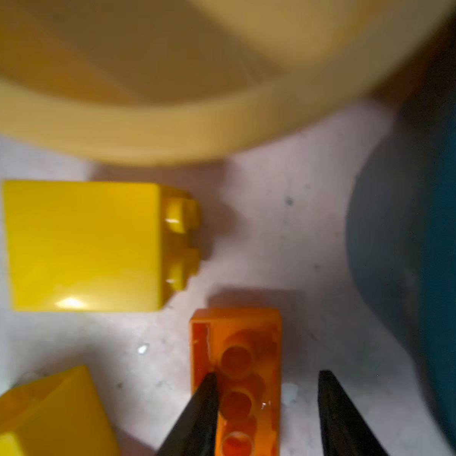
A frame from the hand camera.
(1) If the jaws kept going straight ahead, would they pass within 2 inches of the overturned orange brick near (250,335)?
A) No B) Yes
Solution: B
